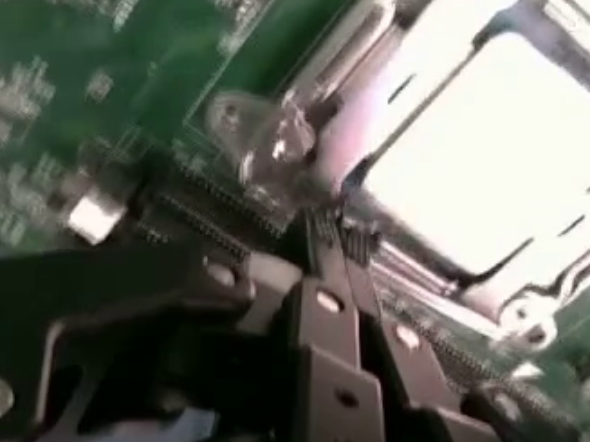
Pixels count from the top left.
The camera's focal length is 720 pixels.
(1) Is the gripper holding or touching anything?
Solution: Nothing clearly held; its tips are near the metal socket frame, but contact is unclear.
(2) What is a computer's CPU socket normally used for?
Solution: It holds a processor in place and connects it electrically to the motherboard.
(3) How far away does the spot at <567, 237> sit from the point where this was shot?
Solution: 15.9cm
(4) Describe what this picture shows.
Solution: A dark robotic gripper reaches over a green circuit board, with its fingertips close to a shiny metal frame around a bright, square processor area.
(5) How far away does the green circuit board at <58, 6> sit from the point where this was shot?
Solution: 14.4cm
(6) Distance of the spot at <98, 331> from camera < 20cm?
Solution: yes
